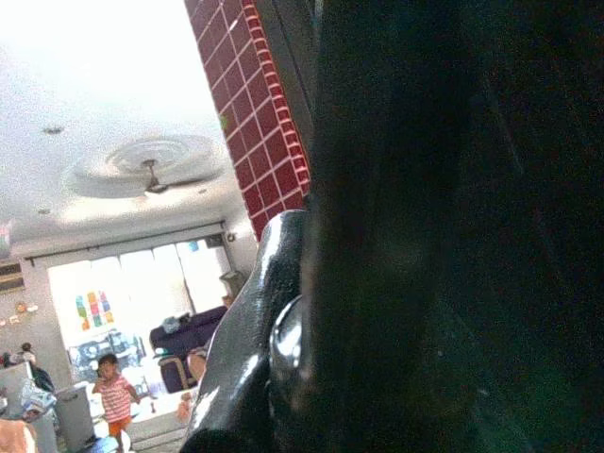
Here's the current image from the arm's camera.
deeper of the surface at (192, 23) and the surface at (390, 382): the surface at (192, 23)
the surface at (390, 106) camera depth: 5.3 centimeters
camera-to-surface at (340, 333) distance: 6.3 centimeters
